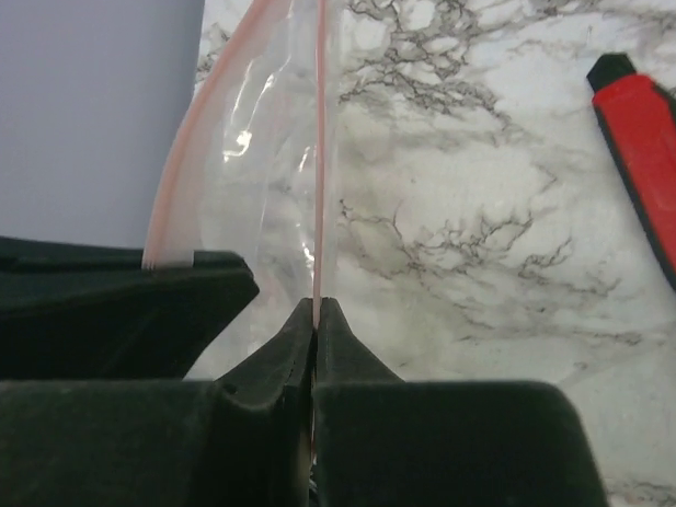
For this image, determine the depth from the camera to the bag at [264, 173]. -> 374 millimeters
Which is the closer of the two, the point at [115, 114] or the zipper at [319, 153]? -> the zipper at [319, 153]
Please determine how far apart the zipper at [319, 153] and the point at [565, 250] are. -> 201 millimeters
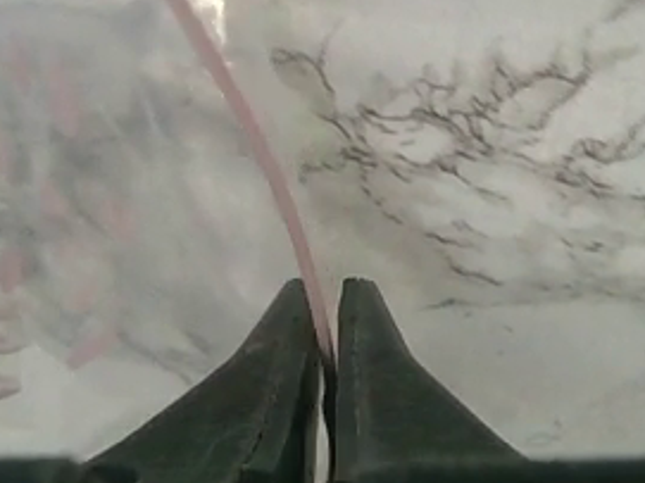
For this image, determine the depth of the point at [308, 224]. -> 325 millimeters
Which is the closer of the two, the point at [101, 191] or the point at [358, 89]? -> the point at [358, 89]
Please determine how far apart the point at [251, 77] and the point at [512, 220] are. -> 114 millimeters
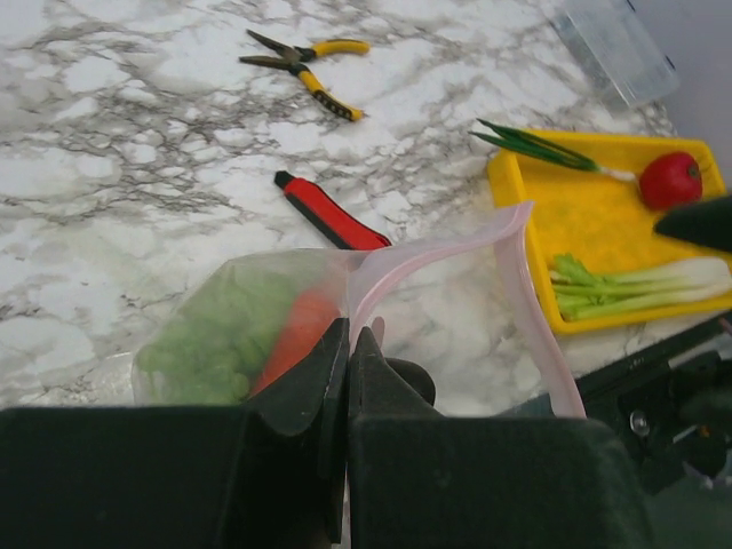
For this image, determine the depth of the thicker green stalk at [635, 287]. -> 571 millimeters
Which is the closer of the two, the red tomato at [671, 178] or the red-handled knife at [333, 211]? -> the red-handled knife
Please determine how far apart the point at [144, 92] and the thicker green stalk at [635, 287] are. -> 619 millimeters
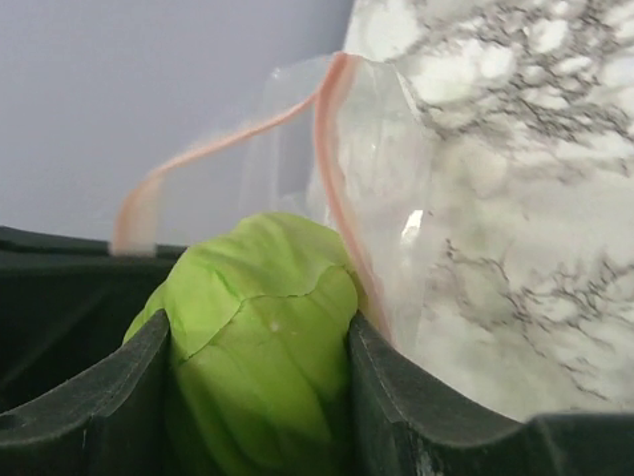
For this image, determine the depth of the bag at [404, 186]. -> 419 millimeters
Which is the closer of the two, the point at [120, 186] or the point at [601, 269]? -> the point at [601, 269]
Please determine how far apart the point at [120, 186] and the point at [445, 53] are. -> 352 millimeters
